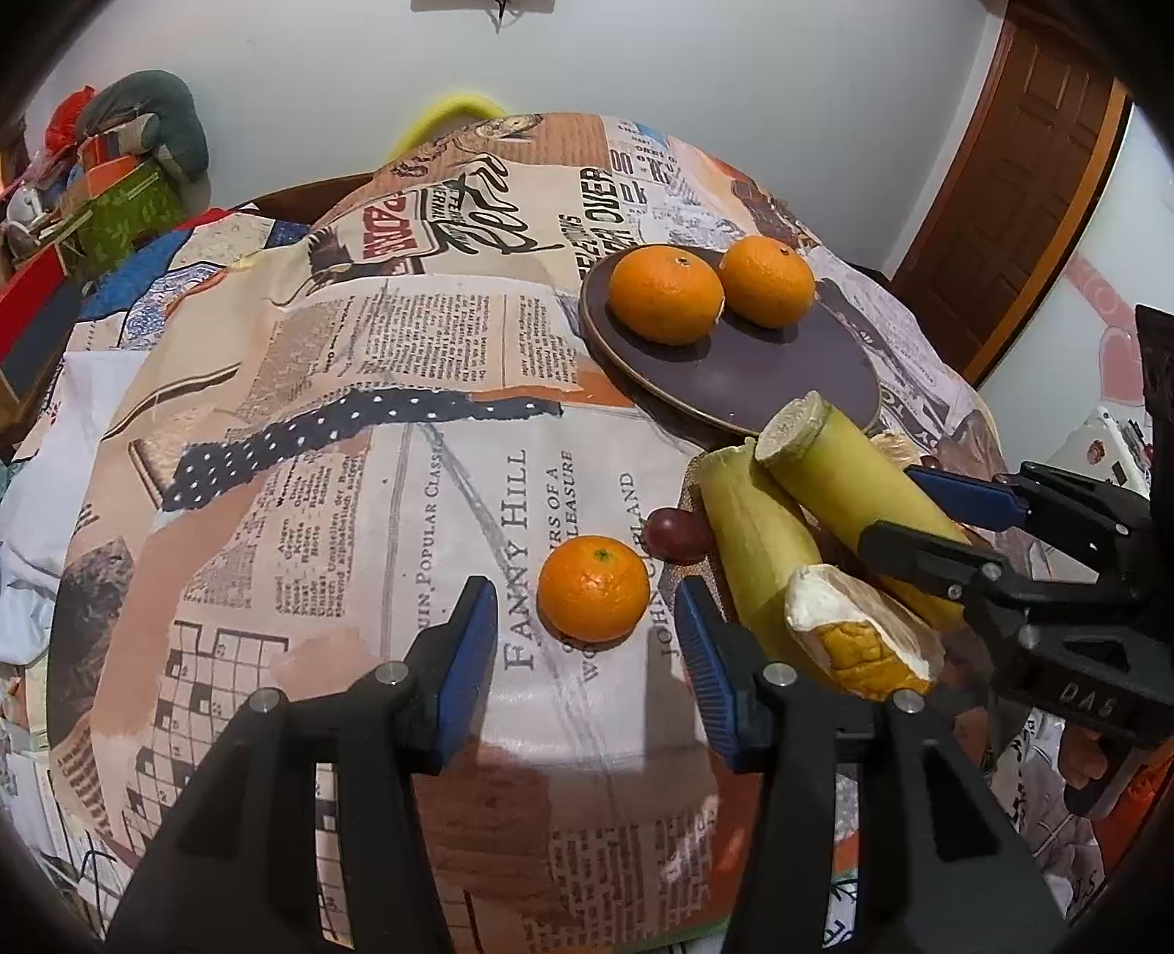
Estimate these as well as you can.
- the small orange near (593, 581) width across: 1.3 inches.
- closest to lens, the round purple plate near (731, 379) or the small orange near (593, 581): The small orange.
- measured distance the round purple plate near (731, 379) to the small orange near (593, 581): 6.3 inches.
